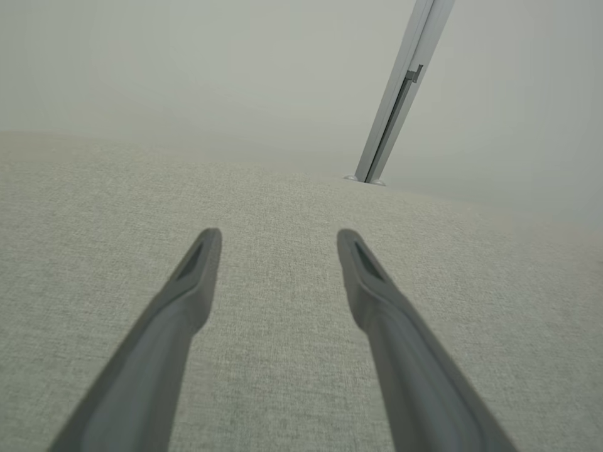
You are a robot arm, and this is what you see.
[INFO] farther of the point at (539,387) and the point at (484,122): point at (484,122)
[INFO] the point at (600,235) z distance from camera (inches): 18.7
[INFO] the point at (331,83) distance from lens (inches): 24.8
